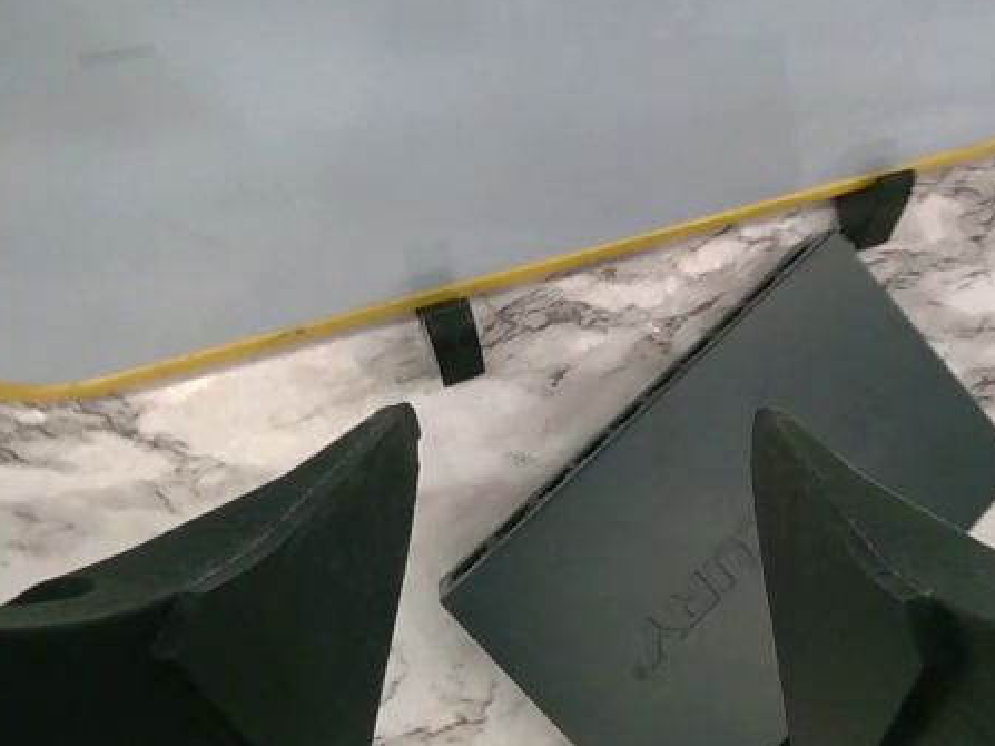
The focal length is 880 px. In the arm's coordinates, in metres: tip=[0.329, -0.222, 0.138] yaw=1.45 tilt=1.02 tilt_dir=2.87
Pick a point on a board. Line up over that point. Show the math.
Board: at (292, 56)
Going straight down, the gripper lands at: (507, 429)
Gap right in the picture ≈ -0.051 m
Gap up in the picture ≈ 0.064 m
Picture right, in the arm's axes = (cos(yaw), sin(yaw)) = (cos(1.45), sin(1.45)) = (0.121, 0.993)
Picture up, in the arm's axes = (-sin(yaw), cos(yaw)) = (-0.993, 0.121)
Move = gap right · picture right + gap up · picture up = -0.051 · (0.121, 0.993) + 0.064 · (-0.993, 0.121) = (-0.070, -0.043) m
New position = tip + move = (0.329, -0.222) + (-0.070, -0.043) = (0.259, -0.265) m
Length of the move = √((-0.070)² + (-0.043)²) = 0.082 m
Lined up already (within 0.02 m)? 0.082 ≥ 0.02, so no
